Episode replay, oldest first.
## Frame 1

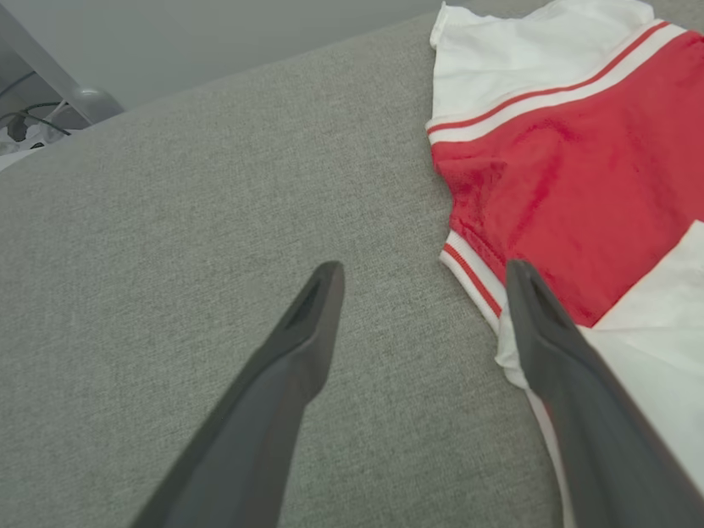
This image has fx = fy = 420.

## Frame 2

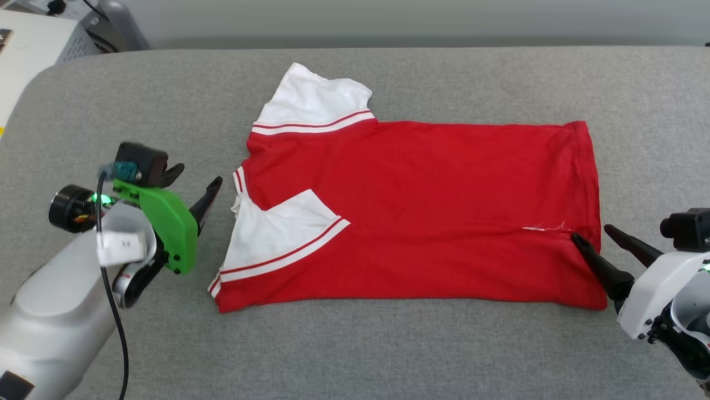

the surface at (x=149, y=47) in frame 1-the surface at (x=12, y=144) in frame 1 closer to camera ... surface at (x=149, y=47) in frame 1
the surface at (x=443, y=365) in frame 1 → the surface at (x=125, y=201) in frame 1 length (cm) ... 21
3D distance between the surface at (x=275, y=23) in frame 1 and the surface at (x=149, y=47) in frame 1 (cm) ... 15
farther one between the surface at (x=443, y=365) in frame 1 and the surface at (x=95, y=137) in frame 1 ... surface at (x=95, y=137) in frame 1
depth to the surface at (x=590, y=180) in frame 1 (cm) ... 18
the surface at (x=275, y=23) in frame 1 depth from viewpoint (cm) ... 48
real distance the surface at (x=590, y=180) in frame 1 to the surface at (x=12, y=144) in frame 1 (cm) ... 110
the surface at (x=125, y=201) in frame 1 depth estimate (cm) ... 26
